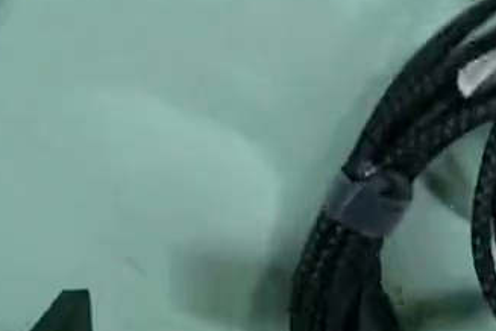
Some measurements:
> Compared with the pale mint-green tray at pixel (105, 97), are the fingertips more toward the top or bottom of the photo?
The fingertips are nearer the bottom of the photo than the pale mint-green tray at pixel (105, 97).
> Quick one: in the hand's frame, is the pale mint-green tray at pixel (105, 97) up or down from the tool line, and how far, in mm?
It's 55 mm up in the gripper's frame.
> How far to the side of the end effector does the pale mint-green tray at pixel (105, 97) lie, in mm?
Estimate: 37 mm to the left.
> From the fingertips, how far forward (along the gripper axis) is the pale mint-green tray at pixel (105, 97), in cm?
Approximately 2.1 cm.
